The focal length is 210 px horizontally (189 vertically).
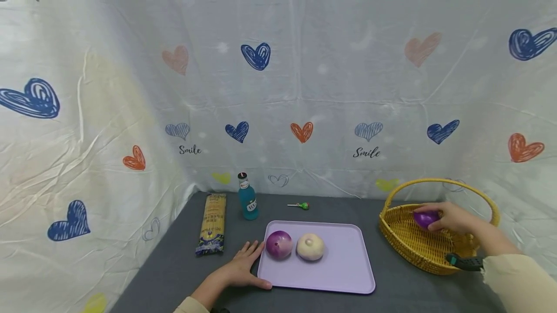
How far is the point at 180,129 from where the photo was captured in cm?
70.2

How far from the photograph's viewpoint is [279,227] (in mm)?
678

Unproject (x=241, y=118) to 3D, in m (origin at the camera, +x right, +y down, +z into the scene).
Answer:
(-0.124, -0.132, 0.651)

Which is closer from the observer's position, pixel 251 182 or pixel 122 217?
pixel 122 217

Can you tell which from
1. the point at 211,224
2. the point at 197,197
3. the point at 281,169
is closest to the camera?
the point at 211,224

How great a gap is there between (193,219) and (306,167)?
45.2 centimetres

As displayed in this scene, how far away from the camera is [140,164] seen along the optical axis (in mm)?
594

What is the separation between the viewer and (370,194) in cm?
77.2

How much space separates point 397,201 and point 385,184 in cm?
11.1

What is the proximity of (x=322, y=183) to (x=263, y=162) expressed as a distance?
23.6 centimetres

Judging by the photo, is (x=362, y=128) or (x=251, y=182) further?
(x=251, y=182)

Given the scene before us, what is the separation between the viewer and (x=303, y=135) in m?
0.66

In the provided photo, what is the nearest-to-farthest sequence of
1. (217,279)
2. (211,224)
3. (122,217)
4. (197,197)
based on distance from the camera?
1. (217,279)
2. (122,217)
3. (211,224)
4. (197,197)

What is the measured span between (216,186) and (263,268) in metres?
0.42

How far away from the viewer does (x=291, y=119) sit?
2.083ft

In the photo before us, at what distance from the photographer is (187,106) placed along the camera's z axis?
2.121ft

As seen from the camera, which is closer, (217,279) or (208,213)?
(217,279)

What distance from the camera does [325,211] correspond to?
74.2 centimetres

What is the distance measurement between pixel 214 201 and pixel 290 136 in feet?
1.31

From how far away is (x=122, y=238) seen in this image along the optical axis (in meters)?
0.53

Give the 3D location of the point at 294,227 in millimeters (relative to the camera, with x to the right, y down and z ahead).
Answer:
(42, 259, 672)

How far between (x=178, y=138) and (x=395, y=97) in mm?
697

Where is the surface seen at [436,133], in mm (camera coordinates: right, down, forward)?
(454, -73, 602)
